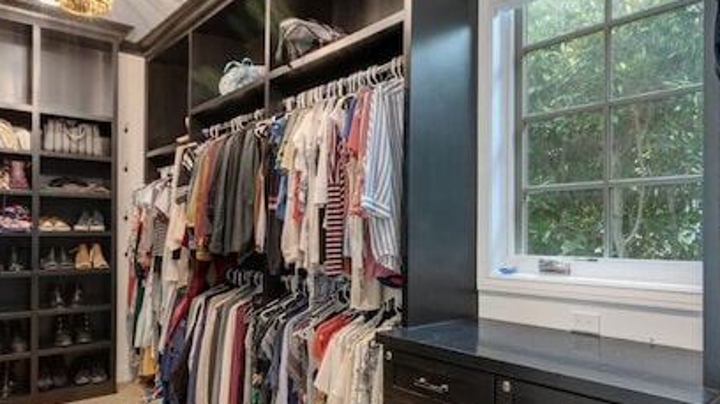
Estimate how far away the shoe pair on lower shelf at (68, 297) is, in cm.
377.4
